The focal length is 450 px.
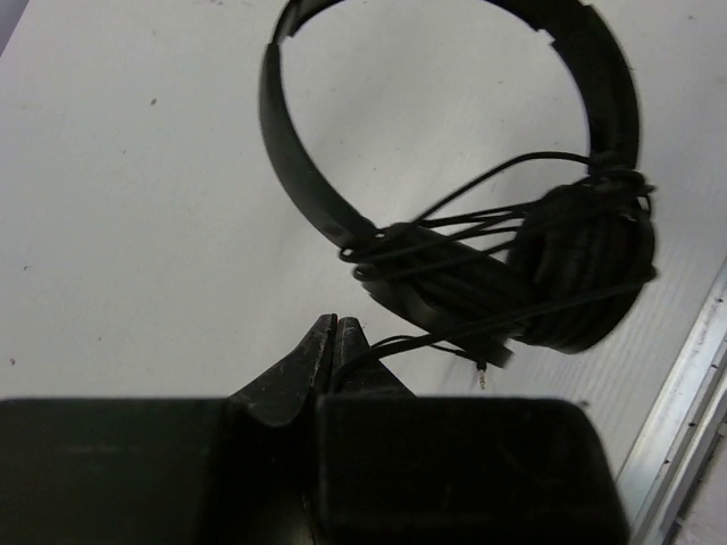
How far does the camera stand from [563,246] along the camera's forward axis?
0.165 meters

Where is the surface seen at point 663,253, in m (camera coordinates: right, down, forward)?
(0.209, -0.016, 0.299)

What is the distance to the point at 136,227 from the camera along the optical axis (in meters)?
0.411

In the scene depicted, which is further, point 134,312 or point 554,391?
point 134,312

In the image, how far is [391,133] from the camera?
0.360m

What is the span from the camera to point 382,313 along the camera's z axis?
13.52 inches

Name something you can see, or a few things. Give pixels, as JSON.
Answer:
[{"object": "thin black cable", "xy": [446, 220]}]

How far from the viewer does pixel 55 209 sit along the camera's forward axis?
43.9 centimetres

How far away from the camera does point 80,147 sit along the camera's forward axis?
1.446 ft

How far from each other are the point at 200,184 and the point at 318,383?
0.353 metres

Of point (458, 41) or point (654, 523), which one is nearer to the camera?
point (654, 523)

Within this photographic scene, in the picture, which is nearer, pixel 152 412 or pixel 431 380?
pixel 152 412

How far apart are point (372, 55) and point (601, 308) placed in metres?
0.300

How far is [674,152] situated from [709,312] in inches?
4.38

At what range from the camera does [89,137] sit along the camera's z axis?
0.439 meters

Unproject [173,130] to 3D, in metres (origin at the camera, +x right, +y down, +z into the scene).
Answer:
(-0.170, -0.138, 0.415)

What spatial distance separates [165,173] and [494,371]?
0.334m

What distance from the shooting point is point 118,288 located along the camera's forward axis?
408 millimetres
